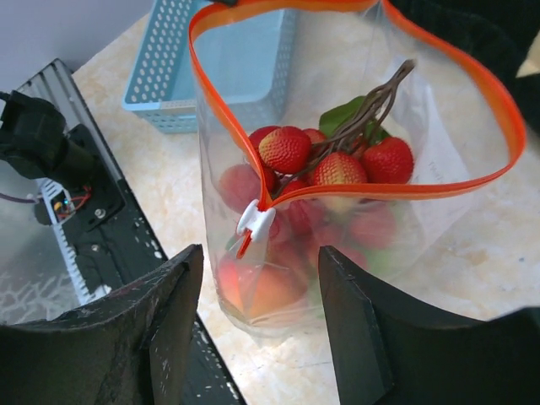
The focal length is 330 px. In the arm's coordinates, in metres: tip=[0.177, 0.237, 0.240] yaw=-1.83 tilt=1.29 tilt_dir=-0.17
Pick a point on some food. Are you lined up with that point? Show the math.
Food: at (386, 160)
Going straight down, the gripper lands at: (324, 306)
Offset right in the picture ≈ 0.067 m
Offset up in the picture ≈ 0.079 m
Picture right, in the arm's axes = (cos(yaw), sin(yaw)) = (cos(-1.83), sin(-1.83)) = (-0.256, -0.967)
Picture up, in the arm's axes = (-sin(yaw), cos(yaw)) = (0.967, -0.256)
Move = offset right × picture right + offset up × picture up = 0.067 × (-0.256, -0.967) + 0.079 × (0.967, -0.256) = (0.059, -0.085) m
Goal = tip + move = (0.177, 0.237) + (0.059, -0.085) = (0.236, 0.152) m
Length of the move = √(0.059² + (-0.085)²) = 0.103 m
Lined up (within 0.02 m)? 0.103 ≥ 0.02, so no
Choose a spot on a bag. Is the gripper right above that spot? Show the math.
Bag: at (458, 121)
Going straight down, the gripper lands at: (324, 306)
Offset right in the picture ≈ 0.168 m
Offset up in the picture ≈ 0.199 m
Picture right, in the arm's axes = (cos(yaw), sin(yaw)) = (cos(-1.83), sin(-1.83)) = (-0.256, -0.967)
Picture up, in the arm's axes = (-sin(yaw), cos(yaw)) = (0.967, -0.256)
Move = offset right × picture right + offset up × picture up = 0.168 × (-0.256, -0.967) + 0.199 × (0.967, -0.256) = (0.149, -0.213) m
Goal = tip + move = (0.177, 0.237) + (0.149, -0.213) = (0.326, 0.024) m
Length of the move = √(0.149² + (-0.213)²) = 0.260 m
Lined up (within 0.02 m)? 0.260 ≥ 0.02, so no
